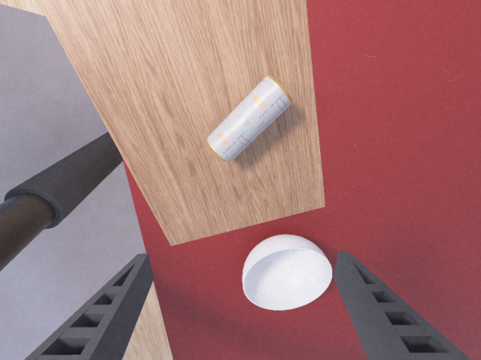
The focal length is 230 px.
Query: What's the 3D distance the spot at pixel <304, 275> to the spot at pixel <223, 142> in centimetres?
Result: 36.3
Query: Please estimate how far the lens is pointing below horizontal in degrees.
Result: 62
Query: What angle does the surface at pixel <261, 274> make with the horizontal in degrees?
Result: 43
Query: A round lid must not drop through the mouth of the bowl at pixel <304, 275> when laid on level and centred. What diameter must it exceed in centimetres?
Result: 17.1
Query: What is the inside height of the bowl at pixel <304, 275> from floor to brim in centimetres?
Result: 8.0
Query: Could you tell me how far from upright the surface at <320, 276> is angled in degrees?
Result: 12
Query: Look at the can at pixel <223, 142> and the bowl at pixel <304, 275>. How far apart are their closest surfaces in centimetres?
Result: 17.2
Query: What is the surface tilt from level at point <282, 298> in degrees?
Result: 80
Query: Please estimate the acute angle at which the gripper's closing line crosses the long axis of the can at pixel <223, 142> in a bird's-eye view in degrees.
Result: 44
